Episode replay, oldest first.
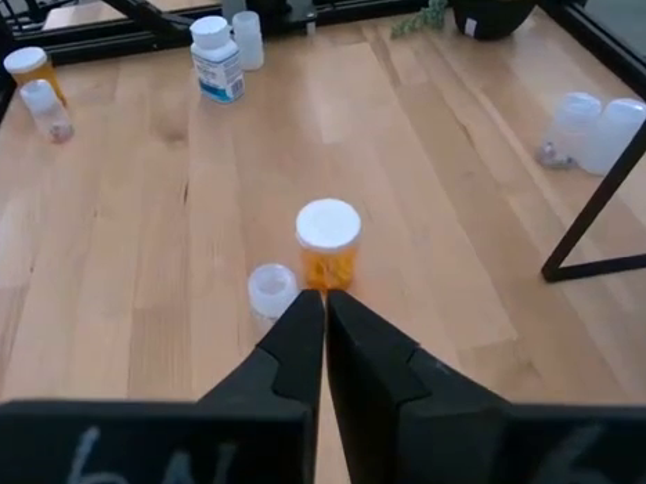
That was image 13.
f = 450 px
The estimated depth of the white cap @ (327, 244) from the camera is 30.4 cm.
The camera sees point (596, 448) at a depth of 3.7 cm.
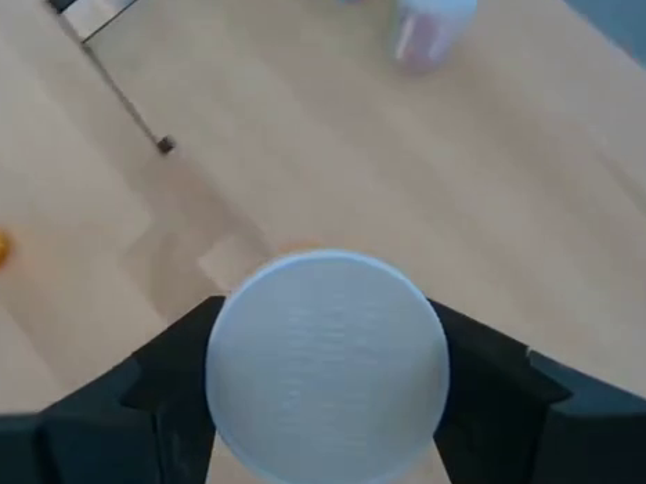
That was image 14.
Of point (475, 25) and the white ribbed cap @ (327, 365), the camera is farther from point (475, 25).
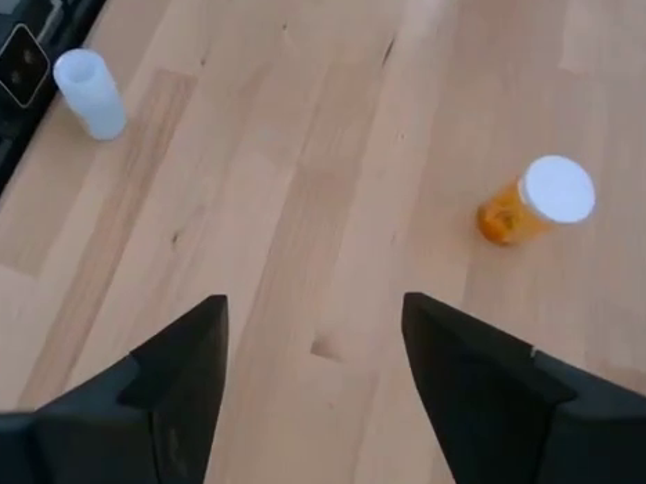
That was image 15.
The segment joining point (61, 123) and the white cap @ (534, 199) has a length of 33.0 cm.
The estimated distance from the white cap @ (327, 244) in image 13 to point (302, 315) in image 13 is 21.4 cm.
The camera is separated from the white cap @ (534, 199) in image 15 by 28.6 cm.
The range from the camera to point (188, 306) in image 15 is 29.4 cm.
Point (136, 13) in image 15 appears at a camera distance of 34.8 cm.
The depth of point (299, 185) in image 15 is 33.1 cm.
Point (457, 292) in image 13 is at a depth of 35.8 cm.
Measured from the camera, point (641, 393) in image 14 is 20.2 cm away.
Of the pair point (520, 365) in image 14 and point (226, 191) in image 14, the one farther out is point (226, 191) in image 14.
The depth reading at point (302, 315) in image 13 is 9.1 cm.
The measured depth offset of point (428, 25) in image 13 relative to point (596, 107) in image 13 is 21.3 cm.
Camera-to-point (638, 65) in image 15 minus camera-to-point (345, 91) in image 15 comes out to 6.1 cm.
